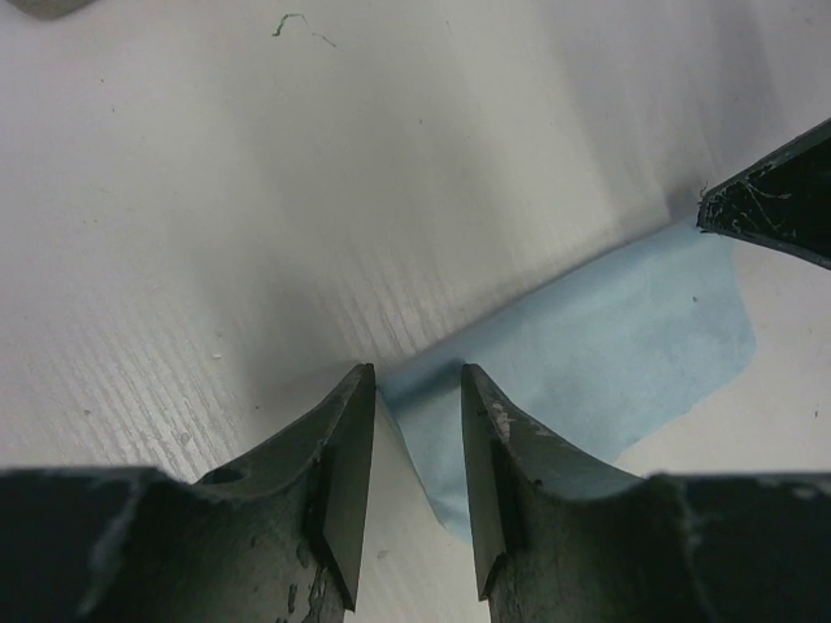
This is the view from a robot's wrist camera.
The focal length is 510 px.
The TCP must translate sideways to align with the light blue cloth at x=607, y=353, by seven centimetres right.
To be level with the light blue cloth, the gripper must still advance two centimetres.
